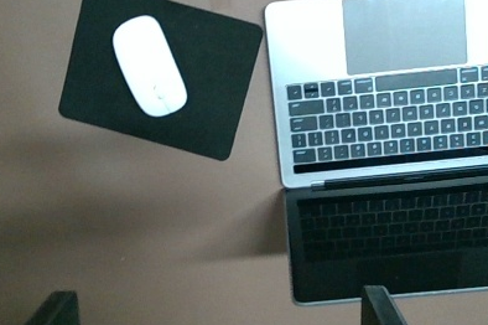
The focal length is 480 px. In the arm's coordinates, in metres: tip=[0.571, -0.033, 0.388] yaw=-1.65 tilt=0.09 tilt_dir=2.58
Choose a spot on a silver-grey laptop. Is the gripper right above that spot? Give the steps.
Silver-grey laptop: pixel (413, 82)
Spot straight below the gripper: (258, 114)
Error right in the picture ≈ 0.172 m
Error up in the picture ≈ 0.034 m
Picture right, in the arm's axes = (cos(yaw), sin(yaw)) = (cos(-1.65), sin(-1.65)) = (-0.079, -0.997)
Picture up, in the arm's axes = (-sin(yaw), cos(yaw)) = (0.997, -0.079)
Move = error right × picture right + error up × picture up = 0.172 × (-0.079, -0.997) + 0.034 × (0.997, -0.079) = (0.020, -0.174) m
Target = tip + move = (0.571, -0.033) + (0.020, -0.174) = (0.591, -0.207) m
Length of the move = √(0.020² + (-0.174)²) = 0.175 m
Lined up (within 0.02 m)? 0.175 ≥ 0.02, so no
